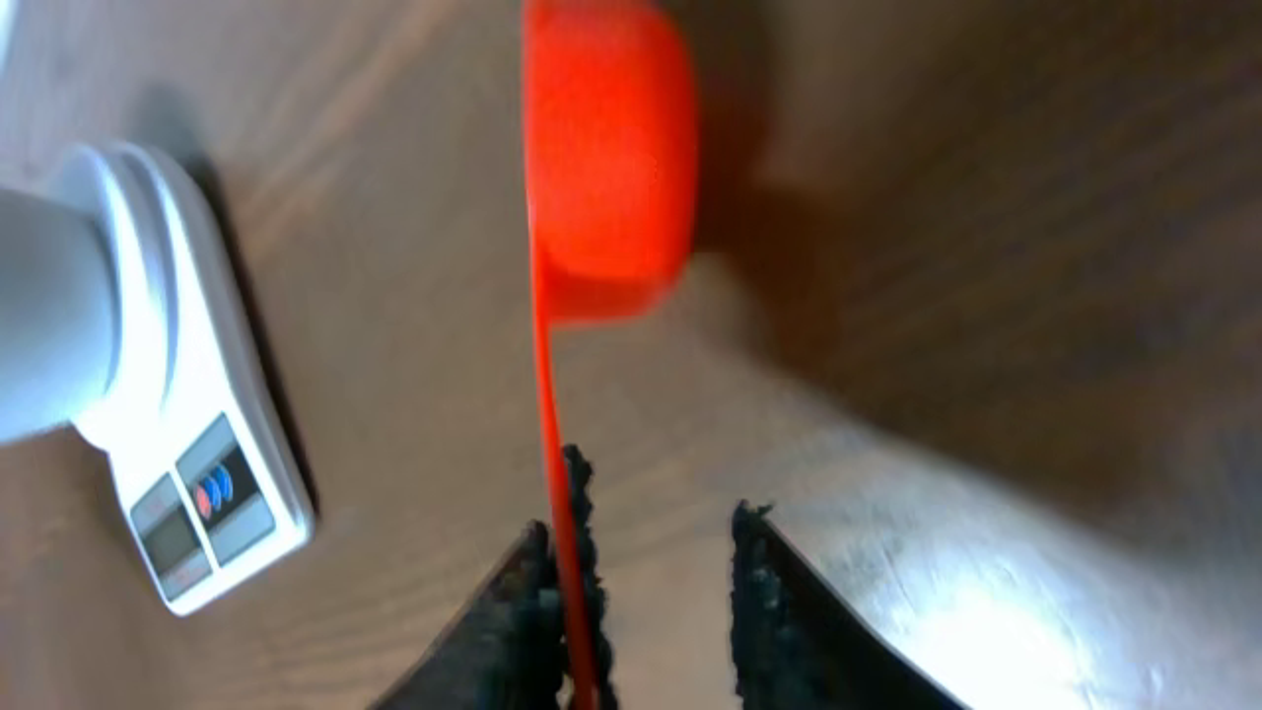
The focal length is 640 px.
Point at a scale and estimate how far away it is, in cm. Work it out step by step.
Position in the image: (182, 423)
Edges: (86, 148), (233, 587)
Size in the image = √((233 − 86)² + (587 − 148)²) = 463 px
Real size ≈ 20.5 cm
Distance = focal length × real size / size in the image = 640 × 20.5 / 463 = 28.3 cm
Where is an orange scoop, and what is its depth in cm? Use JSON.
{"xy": [612, 95], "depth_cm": 10.5}
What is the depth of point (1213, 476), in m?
0.102
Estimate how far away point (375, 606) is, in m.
0.243
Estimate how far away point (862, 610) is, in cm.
13.5
